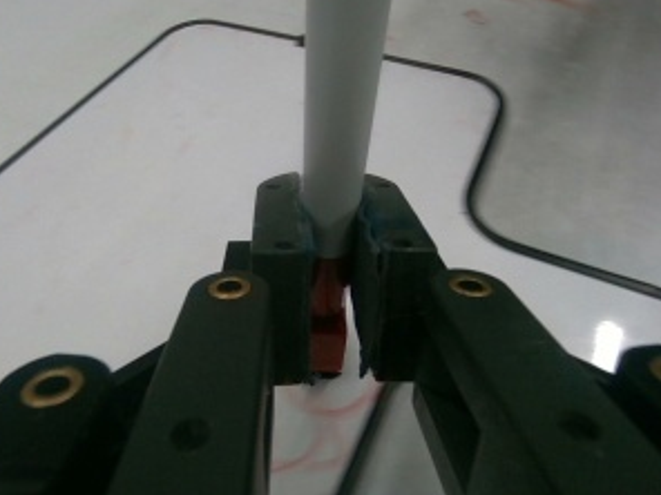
What depth does the camera see the red-tipped marker seen at (338,114) at? The red-tipped marker seen at (338,114) sits about 3.2 inches away.
Next: the spot at (503,250) or the spot at (56,123), which is closer to the camera? Pretty sure it's the spot at (503,250).
So is the spot at (501,134) further from the camera than 3 inches, would you say? Yes.
How much further from the camera does the spot at (208,52) appear to be than the spot at (483,255)? Looks like 2.9 inches.
What's the difference between how far the spot at (10,10) is and how far the spot at (554,233) is from the camera? About 4.1 inches further away.
For the log: distance between the red-tipped marker seen at (338,114) and the spot at (503,250)? Roughly 3.4 inches in a straight line.
